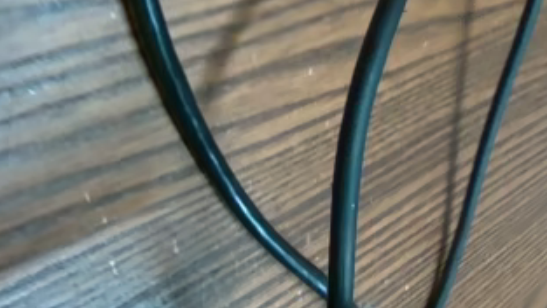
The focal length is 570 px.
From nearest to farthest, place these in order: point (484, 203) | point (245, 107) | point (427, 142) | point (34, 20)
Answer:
1. point (34, 20)
2. point (245, 107)
3. point (427, 142)
4. point (484, 203)

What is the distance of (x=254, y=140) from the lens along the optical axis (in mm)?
127

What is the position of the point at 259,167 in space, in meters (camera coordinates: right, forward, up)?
(-0.003, 0.129, -0.003)

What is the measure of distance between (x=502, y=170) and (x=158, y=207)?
0.123 meters

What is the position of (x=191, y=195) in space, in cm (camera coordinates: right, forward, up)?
(-1.6, 12.0, -0.8)

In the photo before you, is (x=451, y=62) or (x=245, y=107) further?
(x=451, y=62)

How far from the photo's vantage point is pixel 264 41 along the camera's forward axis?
4.85 inches

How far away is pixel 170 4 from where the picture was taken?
0.110 m

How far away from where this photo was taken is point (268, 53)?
0.124 meters

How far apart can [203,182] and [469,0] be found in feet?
0.313

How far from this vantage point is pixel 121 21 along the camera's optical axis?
105 mm

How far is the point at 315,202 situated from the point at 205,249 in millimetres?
30

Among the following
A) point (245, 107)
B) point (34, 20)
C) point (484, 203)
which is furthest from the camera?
point (484, 203)

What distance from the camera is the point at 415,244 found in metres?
0.166

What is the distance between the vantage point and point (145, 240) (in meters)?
0.117

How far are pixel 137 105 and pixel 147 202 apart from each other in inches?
0.75

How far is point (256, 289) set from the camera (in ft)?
0.442

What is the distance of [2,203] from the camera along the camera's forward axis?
0.331 ft

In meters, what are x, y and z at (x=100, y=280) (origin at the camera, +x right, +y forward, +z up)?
(-0.032, 0.113, -0.024)

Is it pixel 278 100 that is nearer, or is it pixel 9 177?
pixel 9 177

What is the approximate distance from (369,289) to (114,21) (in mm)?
98

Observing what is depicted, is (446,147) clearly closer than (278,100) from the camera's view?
No
